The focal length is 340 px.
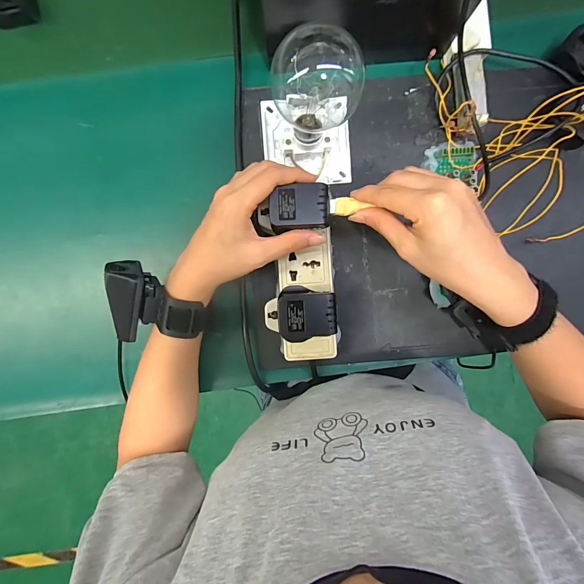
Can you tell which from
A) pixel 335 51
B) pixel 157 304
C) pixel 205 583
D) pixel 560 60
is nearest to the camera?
pixel 205 583

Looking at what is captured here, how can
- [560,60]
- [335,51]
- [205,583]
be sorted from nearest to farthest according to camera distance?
[205,583] < [335,51] < [560,60]

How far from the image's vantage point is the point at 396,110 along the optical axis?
353mm

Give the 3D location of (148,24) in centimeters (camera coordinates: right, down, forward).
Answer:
(-15.4, -28.8, 36.5)

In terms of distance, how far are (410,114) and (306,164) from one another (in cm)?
12.1

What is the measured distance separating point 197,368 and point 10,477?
1.137m

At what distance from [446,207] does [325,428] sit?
0.191 m

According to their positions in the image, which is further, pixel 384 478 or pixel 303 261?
pixel 303 261

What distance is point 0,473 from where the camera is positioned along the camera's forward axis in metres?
1.016

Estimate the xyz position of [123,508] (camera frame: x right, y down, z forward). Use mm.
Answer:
(-135, 173, 272)

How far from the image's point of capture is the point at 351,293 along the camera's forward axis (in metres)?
0.360

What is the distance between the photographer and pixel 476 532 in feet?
0.604

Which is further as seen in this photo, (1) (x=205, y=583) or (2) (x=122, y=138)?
(2) (x=122, y=138)

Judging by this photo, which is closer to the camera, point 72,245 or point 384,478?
point 384,478

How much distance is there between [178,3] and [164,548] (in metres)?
0.508

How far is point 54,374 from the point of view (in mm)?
359

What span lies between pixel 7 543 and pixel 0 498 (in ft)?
0.503

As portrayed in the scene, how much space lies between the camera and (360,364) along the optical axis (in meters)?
0.362

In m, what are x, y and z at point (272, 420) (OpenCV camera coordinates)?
(-0.018, 0.118, 0.311)

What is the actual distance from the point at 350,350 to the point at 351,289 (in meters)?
0.065

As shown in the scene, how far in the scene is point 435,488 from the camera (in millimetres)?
212

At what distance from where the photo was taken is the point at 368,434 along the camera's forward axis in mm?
260

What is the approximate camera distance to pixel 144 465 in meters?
0.307
